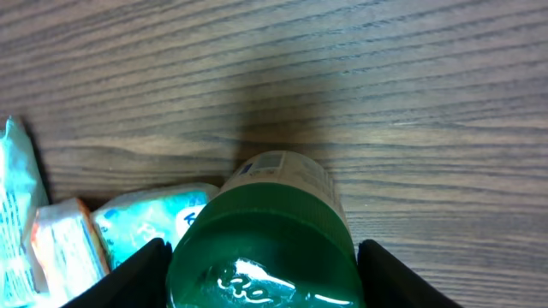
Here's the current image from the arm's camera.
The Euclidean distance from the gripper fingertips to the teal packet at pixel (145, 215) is 0.09 metres.
